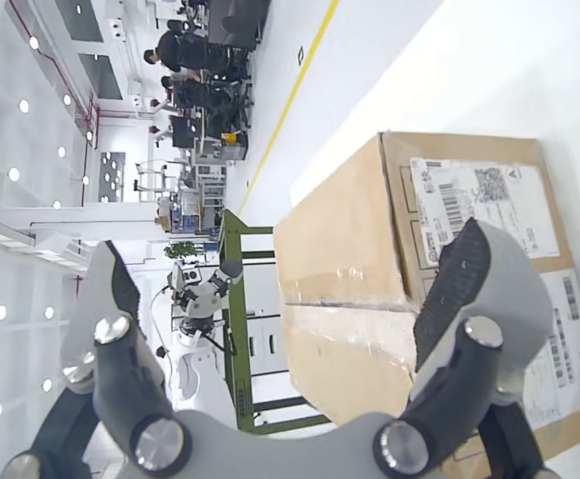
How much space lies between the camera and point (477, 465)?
190mm

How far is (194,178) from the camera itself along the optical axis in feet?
18.80

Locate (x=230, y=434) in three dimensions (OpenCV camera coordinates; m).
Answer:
(-0.012, 0.037, 0.062)

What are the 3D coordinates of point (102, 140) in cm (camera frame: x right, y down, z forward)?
(-400.3, -207.6, 670.9)

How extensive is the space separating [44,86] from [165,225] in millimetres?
3302

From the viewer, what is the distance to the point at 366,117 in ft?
1.74

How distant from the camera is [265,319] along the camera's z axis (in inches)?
80.64

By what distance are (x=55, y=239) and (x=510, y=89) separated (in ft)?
22.69

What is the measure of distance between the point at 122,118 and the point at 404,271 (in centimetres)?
784.4

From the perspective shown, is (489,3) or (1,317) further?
(1,317)

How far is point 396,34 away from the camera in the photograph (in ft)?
4.67

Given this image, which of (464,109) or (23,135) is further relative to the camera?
(23,135)

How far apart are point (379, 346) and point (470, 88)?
11.09 inches

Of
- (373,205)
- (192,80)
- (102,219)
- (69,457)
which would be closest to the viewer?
(69,457)

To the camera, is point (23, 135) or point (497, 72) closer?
point (497, 72)

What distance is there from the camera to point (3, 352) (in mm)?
4789

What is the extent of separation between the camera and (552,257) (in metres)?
0.24

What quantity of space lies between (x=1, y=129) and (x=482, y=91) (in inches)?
249.99

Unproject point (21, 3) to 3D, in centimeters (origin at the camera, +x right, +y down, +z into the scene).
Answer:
(-425.3, -371.8, 462.2)

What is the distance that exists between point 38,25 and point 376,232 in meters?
7.50

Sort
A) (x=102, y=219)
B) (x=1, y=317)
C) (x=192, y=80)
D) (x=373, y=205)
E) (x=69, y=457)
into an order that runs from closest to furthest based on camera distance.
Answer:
(x=69, y=457) < (x=373, y=205) < (x=192, y=80) < (x=1, y=317) < (x=102, y=219)

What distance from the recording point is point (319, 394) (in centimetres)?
36.5

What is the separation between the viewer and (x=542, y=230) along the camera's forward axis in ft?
0.80
